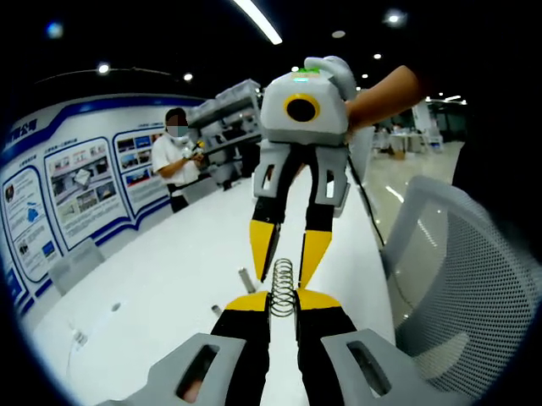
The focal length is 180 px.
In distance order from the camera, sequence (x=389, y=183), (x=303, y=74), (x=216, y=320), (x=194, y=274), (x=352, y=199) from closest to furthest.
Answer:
(x=303, y=74)
(x=216, y=320)
(x=194, y=274)
(x=352, y=199)
(x=389, y=183)

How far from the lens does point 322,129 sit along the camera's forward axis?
0.448 ft

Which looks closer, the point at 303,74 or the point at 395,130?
the point at 303,74

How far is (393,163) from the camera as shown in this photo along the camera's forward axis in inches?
140.23

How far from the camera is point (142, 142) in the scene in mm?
1826

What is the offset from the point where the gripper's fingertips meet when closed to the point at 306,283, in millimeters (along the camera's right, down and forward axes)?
(19, -1, 10)

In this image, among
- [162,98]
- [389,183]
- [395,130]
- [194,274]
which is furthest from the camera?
[395,130]

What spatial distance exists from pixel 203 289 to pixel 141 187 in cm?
221.6

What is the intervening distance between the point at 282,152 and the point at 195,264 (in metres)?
0.419

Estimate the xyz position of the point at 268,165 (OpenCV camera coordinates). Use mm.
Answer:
(-7, -38, 162)

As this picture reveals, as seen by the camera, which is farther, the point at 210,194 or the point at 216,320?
the point at 210,194

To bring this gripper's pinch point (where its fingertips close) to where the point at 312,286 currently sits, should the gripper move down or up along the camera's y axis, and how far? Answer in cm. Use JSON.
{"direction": "down", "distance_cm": 7.8}

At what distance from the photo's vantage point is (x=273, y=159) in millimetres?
162

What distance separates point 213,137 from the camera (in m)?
2.325

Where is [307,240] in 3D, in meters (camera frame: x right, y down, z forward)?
(0.023, 0.025, 0.130)

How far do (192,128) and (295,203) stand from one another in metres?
2.860

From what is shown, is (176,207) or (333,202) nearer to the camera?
(333,202)

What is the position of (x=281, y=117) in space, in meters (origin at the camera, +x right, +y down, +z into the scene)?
(0.004, -0.073, 0.134)

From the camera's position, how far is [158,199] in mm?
2081

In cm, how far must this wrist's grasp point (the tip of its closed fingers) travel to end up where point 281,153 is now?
11.8

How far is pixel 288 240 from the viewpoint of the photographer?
1.485ft

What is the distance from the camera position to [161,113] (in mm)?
2091

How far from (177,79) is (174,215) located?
2903 mm

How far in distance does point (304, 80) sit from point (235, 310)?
15.5cm

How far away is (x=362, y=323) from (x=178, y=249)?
603mm

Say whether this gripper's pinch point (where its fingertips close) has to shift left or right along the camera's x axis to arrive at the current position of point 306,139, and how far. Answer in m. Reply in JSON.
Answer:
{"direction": "right", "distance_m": 0.024}

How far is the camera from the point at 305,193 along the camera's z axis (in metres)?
0.807
